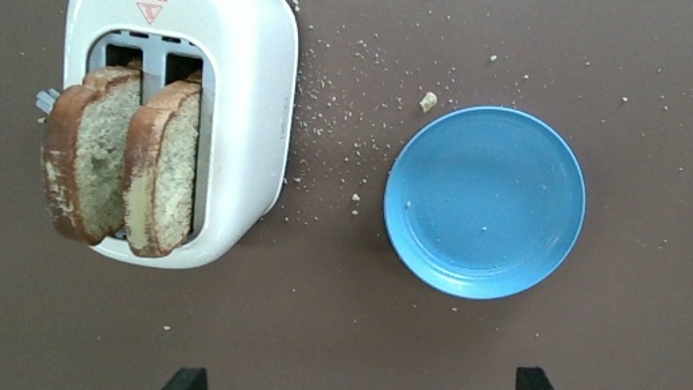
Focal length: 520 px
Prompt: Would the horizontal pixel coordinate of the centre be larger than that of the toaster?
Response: yes

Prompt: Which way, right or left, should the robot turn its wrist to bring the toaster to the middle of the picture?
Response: left

